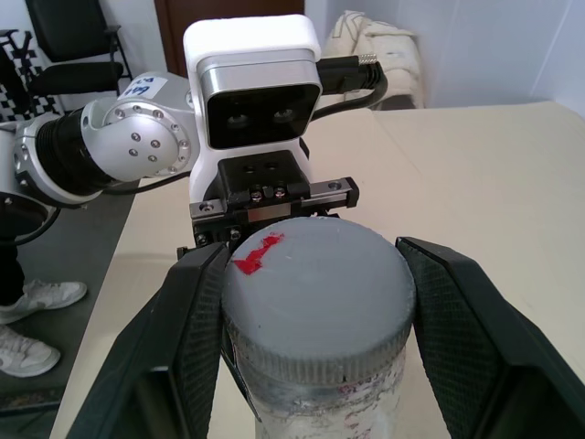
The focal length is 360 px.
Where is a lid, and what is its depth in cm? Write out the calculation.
Location: (315, 292)
Endpoints: (223, 300), (414, 300)
Span in the image = 414 - 223 = 191 px
Actual span ≈ 4.5 cm
Depth = focal length · actual span / span in the image = 360 · 4.5 / 191 = 8.5 cm
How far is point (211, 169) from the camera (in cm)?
16.7
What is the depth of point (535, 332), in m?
0.06
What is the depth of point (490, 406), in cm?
6.1
